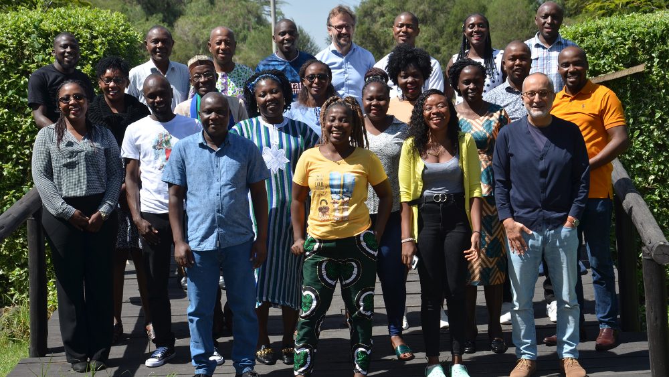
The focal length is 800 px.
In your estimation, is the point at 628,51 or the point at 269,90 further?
the point at 628,51

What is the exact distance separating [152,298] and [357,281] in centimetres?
165

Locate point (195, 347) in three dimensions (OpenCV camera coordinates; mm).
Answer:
(-964, 1105, 5586)

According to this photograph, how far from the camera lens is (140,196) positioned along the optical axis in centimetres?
608

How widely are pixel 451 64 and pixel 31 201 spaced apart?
12.5 ft

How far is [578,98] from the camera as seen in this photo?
20.2ft

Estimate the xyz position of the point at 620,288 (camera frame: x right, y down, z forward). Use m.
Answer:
(2.44, 0.86, 6.86)

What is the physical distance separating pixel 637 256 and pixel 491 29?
25940 mm

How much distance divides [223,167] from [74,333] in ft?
5.76

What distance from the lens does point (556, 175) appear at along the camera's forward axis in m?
5.46

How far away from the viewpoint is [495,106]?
20.0 ft

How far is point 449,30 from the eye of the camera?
34125mm

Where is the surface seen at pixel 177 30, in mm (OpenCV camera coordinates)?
(-7463, -7510, 38281)

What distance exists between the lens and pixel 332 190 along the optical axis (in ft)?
17.9

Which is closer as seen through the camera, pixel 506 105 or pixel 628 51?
pixel 506 105

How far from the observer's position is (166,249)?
6.08m

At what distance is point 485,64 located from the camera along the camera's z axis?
761cm

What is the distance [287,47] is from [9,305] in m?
4.26

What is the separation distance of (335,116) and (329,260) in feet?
3.22

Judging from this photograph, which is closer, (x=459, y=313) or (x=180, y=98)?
(x=459, y=313)

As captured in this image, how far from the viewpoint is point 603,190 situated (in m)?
6.06
